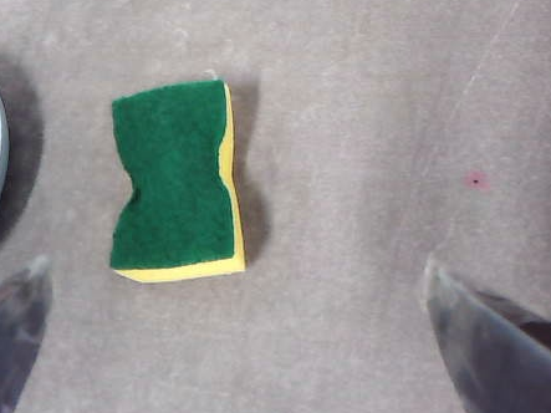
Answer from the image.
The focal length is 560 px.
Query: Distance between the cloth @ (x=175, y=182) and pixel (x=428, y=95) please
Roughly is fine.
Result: I get 0.14 m.
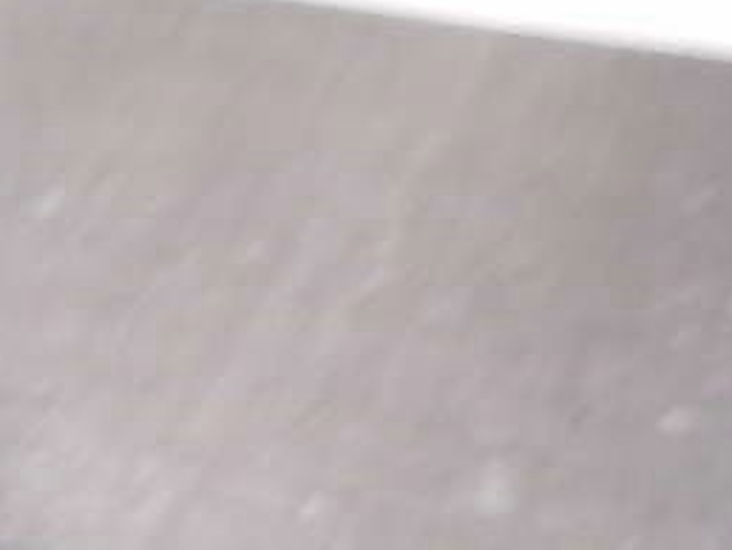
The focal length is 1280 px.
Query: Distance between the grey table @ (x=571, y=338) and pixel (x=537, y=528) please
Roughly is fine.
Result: I get 0.11 m.
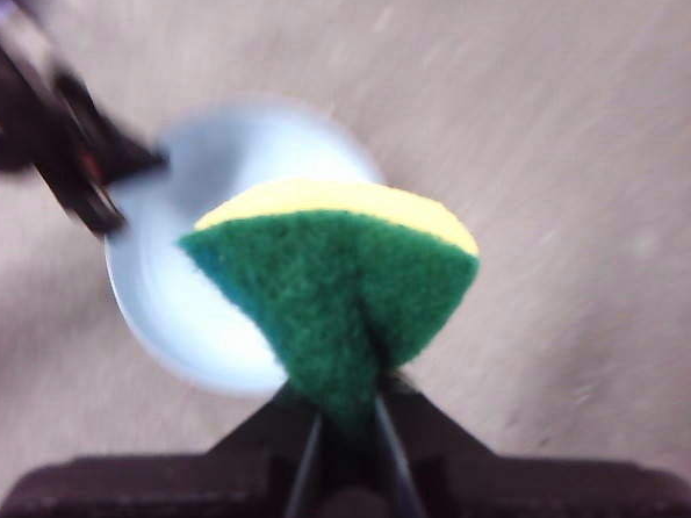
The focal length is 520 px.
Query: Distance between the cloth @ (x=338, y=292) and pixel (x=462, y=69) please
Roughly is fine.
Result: I get 0.51 m.
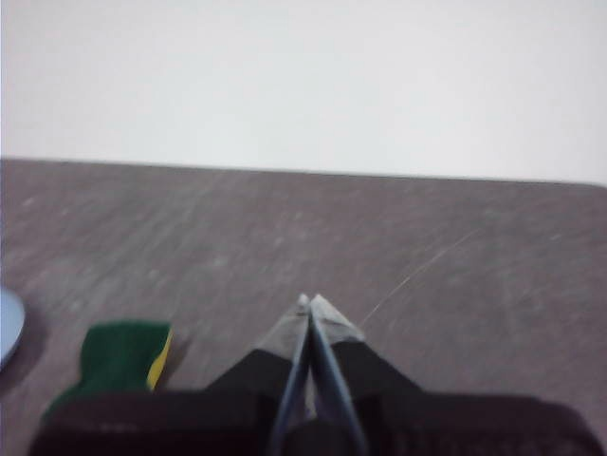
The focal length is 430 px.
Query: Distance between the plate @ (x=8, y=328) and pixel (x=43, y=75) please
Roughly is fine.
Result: I get 0.57 m.
